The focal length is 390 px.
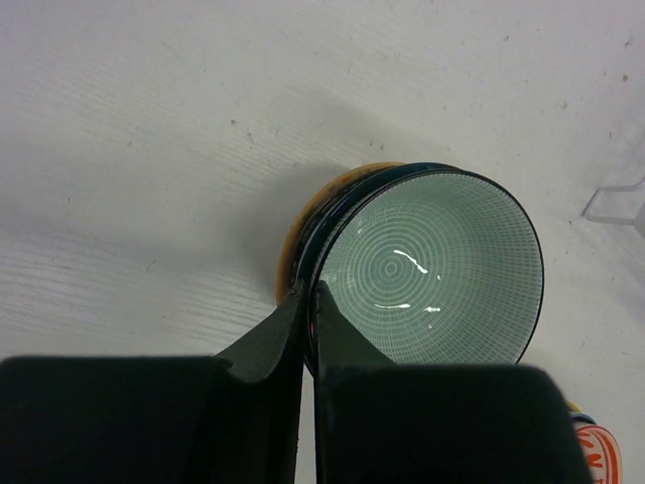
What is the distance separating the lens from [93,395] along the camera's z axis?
0.035 metres

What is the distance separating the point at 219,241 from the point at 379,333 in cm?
10.5

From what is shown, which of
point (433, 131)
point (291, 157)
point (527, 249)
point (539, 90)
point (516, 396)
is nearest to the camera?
point (516, 396)

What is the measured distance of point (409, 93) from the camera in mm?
256

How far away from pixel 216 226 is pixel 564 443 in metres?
0.213

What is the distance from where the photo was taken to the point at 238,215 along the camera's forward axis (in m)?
0.228

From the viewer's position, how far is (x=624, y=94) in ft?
1.071

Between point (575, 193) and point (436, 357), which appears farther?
point (575, 193)

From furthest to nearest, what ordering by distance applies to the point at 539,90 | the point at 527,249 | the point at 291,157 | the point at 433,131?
1. the point at 539,90
2. the point at 433,131
3. the point at 291,157
4. the point at 527,249

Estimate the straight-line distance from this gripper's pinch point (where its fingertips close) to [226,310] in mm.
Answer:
101

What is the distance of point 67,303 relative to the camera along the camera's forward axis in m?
0.203

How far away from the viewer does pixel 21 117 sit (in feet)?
0.611

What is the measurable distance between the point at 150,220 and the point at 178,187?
0.077ft

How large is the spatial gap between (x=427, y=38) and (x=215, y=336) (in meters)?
0.232

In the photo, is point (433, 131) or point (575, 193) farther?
point (575, 193)

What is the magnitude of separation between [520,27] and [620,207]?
18.3 centimetres

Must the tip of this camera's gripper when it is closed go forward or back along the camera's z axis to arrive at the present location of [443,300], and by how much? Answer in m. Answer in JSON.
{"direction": "forward", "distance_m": 0.045}

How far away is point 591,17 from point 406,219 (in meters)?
0.264

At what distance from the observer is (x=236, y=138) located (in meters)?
0.222

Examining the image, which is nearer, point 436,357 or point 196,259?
point 436,357

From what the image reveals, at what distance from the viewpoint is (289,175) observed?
0.773ft

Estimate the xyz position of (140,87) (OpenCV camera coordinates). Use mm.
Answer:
(-98, -82, 202)

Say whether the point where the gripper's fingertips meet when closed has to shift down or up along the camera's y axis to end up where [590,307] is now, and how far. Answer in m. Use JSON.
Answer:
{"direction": "down", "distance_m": 0.031}

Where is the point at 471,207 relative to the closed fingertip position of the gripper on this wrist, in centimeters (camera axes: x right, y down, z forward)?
(7.1, -4.1, 2.5)

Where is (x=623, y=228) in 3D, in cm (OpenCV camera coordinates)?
(26.5, -1.5, 35.0)

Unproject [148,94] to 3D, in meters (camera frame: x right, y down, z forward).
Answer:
(-0.094, -0.079, 0.203)

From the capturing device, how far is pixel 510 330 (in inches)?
7.04
